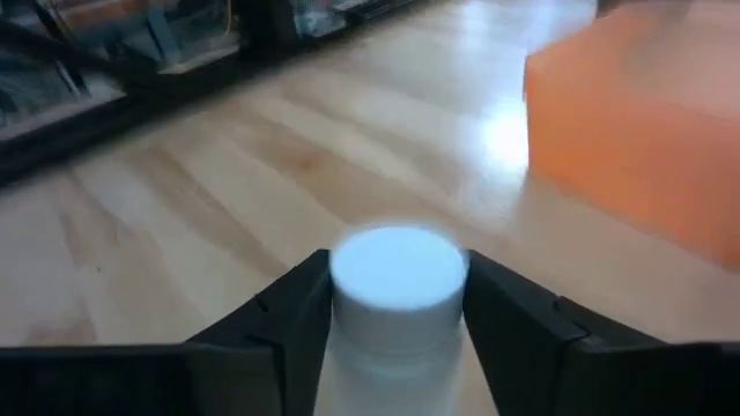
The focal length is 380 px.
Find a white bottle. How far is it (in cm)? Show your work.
Location: (399, 265)
Edges: (334, 319), (459, 321)
Size in pixels = √((459 − 334)² + (321 − 319)²) = 125 px
Real size ≈ 3.1 cm
Depth = focal length × real size ÷ size in pixels = 380 × 3.1 ÷ 125 = 9.4 cm
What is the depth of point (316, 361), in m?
0.086
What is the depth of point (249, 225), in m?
0.205
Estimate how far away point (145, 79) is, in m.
0.344
